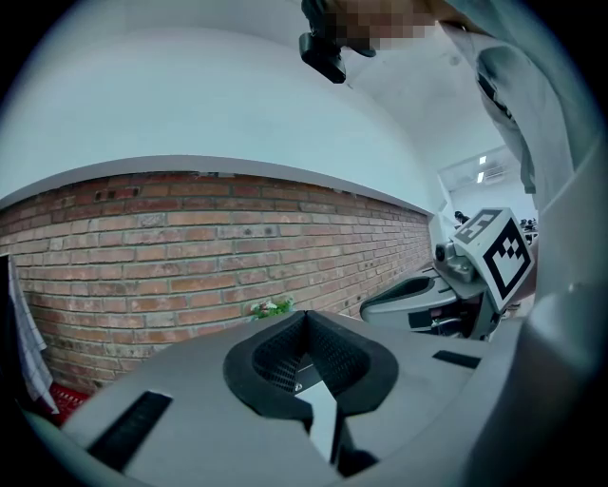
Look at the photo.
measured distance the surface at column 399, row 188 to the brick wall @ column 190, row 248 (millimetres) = 1479
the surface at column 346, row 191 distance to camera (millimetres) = 901
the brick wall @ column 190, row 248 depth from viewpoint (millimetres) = 438
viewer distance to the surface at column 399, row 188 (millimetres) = 1084
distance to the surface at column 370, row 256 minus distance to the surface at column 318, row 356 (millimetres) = 850
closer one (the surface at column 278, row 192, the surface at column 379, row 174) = surface at column 278, row 192
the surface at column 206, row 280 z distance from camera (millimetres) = 452
